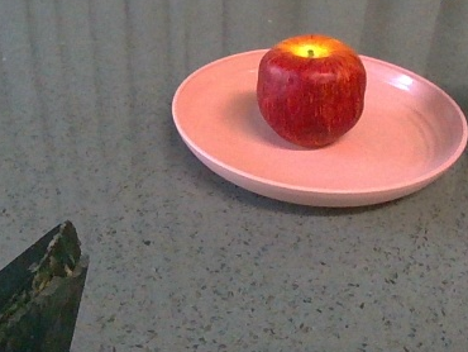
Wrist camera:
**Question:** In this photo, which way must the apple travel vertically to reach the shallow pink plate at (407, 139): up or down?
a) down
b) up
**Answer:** a

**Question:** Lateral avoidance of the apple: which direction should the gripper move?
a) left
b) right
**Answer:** a

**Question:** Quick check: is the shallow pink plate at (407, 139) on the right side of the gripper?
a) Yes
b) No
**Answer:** a

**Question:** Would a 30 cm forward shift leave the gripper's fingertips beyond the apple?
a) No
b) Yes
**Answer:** b

